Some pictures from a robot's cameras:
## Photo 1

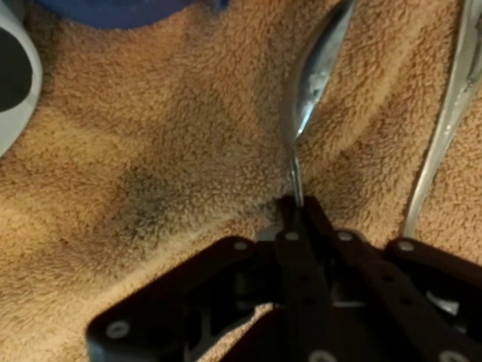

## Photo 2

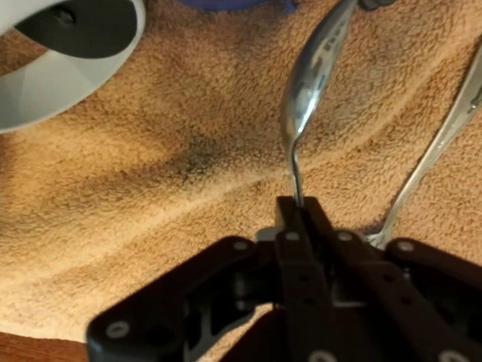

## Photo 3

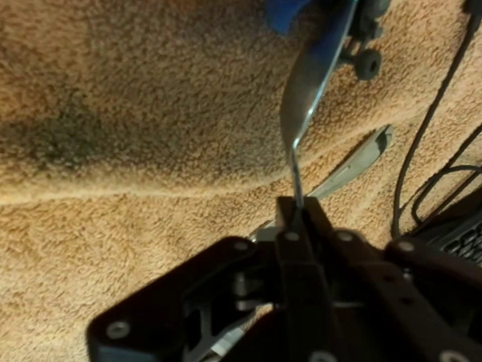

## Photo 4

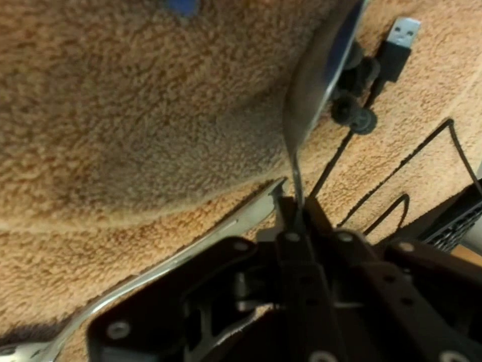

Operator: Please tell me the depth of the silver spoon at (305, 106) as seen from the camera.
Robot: ~5.9 inches
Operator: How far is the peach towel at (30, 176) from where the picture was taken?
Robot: ~4.2 inches
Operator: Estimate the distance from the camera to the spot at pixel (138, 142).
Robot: ~5.0 inches
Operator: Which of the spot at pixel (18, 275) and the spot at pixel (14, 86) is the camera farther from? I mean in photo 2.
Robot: the spot at pixel (18, 275)
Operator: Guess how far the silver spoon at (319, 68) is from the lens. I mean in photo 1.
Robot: ~5.9 inches
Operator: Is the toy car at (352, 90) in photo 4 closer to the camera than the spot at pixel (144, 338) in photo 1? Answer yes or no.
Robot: no
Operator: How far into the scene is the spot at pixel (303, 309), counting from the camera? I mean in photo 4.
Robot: ~3.4 inches
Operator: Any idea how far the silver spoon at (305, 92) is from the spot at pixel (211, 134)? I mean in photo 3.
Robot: ~1.8 inches
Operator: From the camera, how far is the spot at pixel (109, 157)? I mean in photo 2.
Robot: ~8.1 inches
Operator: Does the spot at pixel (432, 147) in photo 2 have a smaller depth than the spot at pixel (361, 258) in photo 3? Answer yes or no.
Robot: no
